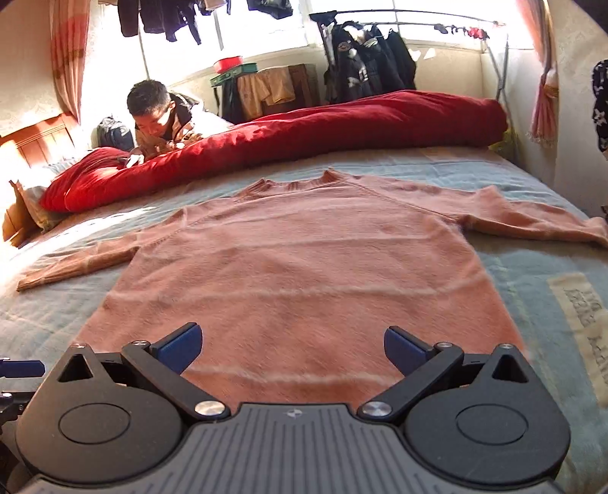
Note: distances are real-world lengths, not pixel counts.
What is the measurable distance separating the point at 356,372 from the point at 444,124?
76.3 centimetres

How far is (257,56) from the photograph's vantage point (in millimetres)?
1963

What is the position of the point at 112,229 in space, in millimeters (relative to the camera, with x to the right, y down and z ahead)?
(-471, -82, 617)

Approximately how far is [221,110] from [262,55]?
73.4 centimetres

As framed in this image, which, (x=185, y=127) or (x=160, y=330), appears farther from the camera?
(x=185, y=127)

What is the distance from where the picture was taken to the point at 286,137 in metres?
0.715

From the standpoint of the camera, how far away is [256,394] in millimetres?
189

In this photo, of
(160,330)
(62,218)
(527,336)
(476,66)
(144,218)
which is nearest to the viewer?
(527,336)

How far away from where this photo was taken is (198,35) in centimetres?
174.8

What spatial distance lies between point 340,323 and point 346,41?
1641mm

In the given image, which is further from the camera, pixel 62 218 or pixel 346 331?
pixel 62 218

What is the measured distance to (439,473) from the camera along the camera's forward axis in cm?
3.5

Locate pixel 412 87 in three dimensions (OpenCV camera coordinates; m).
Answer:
(0.860, -1.273, 1.657)

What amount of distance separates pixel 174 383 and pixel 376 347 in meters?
0.172

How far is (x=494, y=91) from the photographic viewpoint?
1.669 m

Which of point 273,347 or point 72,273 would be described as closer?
point 273,347

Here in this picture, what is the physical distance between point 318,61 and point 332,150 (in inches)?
66.47

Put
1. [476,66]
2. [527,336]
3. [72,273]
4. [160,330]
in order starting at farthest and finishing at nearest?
[476,66], [72,273], [160,330], [527,336]

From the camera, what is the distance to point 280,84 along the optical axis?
5.240 ft

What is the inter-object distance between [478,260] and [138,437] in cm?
30.9

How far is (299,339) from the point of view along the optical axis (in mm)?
226

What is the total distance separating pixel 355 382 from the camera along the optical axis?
0.184 meters

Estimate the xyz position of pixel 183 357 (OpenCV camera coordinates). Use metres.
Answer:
(-0.048, 0.041, 0.109)
